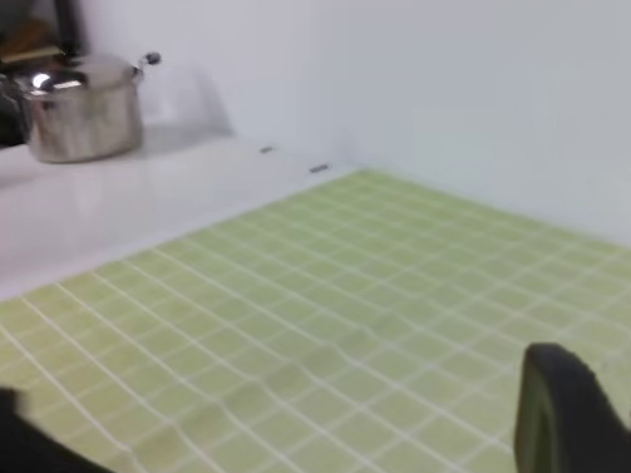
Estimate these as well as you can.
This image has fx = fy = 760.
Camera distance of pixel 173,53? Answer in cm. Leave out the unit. 148
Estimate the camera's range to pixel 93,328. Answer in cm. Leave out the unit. 74
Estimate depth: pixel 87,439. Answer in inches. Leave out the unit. 23
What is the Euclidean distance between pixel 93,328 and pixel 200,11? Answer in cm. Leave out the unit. 79
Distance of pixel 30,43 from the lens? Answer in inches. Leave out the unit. 71
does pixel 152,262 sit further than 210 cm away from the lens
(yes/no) No.
